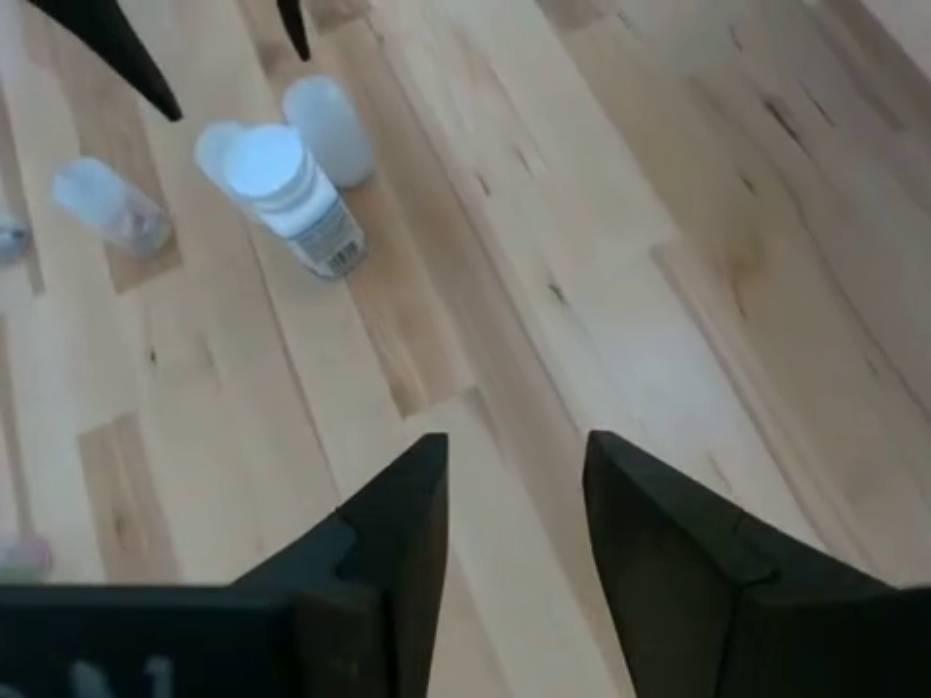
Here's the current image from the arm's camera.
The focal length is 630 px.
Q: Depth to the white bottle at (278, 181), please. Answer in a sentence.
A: It's 28.3cm away.
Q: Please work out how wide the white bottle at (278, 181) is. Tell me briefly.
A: Around 3.6cm, I'd say.
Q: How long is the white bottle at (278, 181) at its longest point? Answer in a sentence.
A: I'd say 8.9cm.
